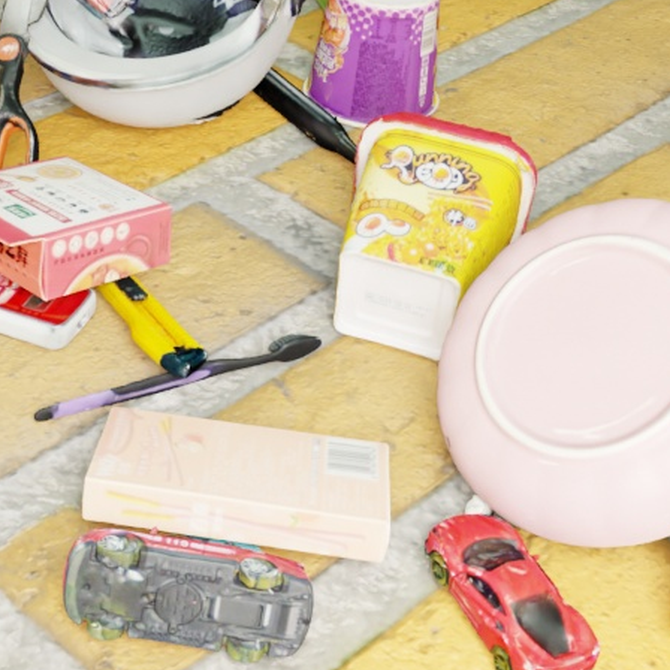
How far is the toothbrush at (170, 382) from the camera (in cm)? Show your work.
Edges: (36, 411), (321, 340)
Physical size across the line of sight ≈ 17.5 cm
Size in pixels = √((321 - 36)² + (411 - 340)²) = 294 px
Focal length ≈ 1370 px
Depth = focal length × physical size / size in pixels = 1370 × 17.5 / 294 = 81.5 cm
